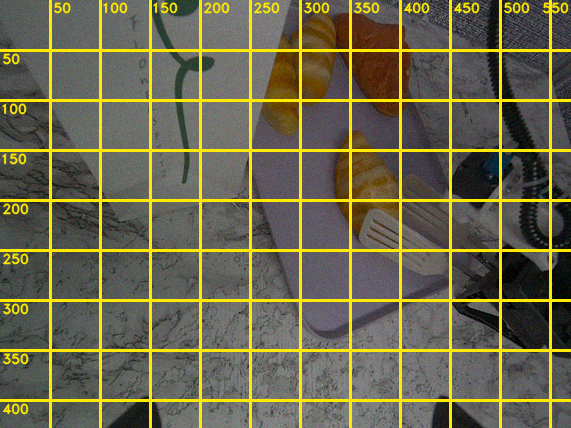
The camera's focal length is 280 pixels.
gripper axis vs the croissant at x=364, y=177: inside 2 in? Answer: no
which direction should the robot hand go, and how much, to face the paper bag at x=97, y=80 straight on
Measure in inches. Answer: left by 3.5, up by 3.7
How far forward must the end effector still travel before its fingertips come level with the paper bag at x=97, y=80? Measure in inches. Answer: 3.4
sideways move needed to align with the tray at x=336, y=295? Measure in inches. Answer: right by 2.0
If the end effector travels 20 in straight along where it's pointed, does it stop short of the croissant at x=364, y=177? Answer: no
